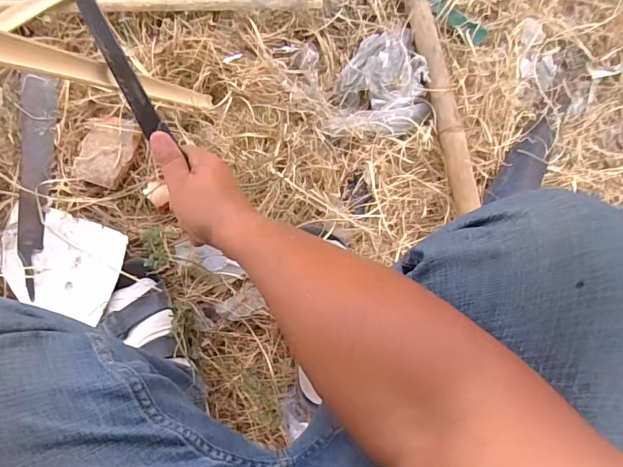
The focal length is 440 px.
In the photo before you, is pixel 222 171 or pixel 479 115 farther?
pixel 479 115

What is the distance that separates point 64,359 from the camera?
0.846 feet

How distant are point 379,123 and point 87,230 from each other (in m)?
0.441

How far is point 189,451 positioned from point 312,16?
0.632 meters

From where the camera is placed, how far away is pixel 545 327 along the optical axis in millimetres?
281

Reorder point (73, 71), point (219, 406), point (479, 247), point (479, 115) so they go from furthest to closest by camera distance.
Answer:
point (479, 115), point (219, 406), point (73, 71), point (479, 247)

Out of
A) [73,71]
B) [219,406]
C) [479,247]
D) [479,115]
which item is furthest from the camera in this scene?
[479,115]

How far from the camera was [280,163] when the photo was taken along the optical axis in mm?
653

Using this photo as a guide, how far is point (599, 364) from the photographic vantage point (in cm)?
27.3

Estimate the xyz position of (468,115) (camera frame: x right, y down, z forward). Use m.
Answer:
(0.234, -0.178, 0.689)

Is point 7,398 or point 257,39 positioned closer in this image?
point 7,398

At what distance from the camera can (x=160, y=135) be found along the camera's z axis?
0.405 m

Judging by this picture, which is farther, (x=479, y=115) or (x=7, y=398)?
(x=479, y=115)

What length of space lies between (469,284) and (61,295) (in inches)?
20.78

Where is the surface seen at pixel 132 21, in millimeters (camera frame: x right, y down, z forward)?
(-263, -312, 630)

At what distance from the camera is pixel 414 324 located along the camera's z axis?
0.258 metres

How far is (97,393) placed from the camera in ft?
0.865

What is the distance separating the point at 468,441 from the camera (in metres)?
0.216

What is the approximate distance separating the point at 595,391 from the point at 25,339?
334 millimetres

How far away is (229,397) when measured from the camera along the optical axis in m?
0.632

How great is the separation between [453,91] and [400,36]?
0.116m

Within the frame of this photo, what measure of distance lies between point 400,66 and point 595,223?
0.449 metres

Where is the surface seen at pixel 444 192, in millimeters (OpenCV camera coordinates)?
(196, -61, 675)
